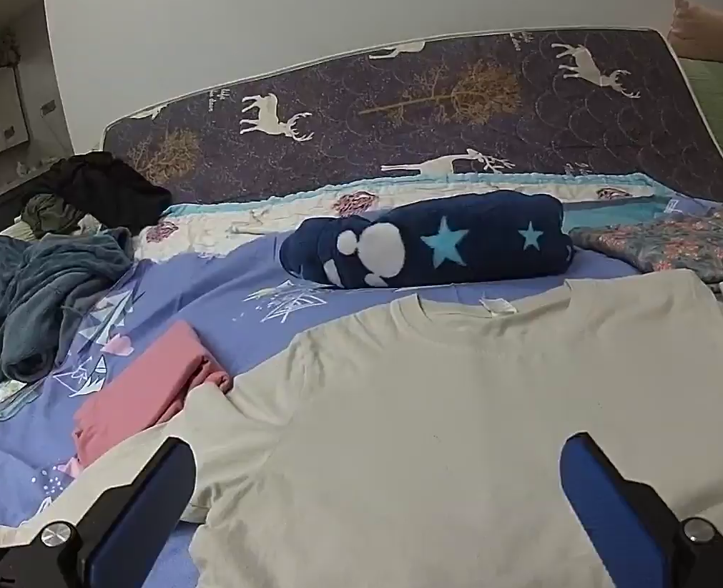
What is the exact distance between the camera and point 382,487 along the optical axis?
0.243m

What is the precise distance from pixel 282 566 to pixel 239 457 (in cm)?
9.9

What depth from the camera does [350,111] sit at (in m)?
1.167

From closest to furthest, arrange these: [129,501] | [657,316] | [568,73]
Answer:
1. [129,501]
2. [657,316]
3. [568,73]

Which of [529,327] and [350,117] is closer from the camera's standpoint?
[529,327]

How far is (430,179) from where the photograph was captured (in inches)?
36.42

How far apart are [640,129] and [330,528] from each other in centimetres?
122.8

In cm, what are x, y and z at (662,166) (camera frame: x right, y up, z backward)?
(76.2, 33.7, -89.9)

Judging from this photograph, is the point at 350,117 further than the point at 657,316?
Yes

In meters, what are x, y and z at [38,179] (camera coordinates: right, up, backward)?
(-1.002, 0.365, -1.059)

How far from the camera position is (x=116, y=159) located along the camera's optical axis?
116.5 cm

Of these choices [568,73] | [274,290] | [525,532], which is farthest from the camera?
[568,73]

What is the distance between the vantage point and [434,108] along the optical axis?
43.98 inches

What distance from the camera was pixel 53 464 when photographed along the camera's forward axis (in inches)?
17.09

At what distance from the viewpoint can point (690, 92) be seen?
951 millimetres

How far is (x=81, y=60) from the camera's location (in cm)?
138.0

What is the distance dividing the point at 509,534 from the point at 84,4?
211.9cm

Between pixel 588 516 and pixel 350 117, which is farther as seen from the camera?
pixel 350 117

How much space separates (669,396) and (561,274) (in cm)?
22.8

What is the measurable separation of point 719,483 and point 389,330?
0.297m

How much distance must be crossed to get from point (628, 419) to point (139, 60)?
5.896 ft

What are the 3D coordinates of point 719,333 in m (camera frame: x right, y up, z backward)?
(0.304, -0.030, -0.283)

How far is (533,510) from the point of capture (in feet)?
0.666
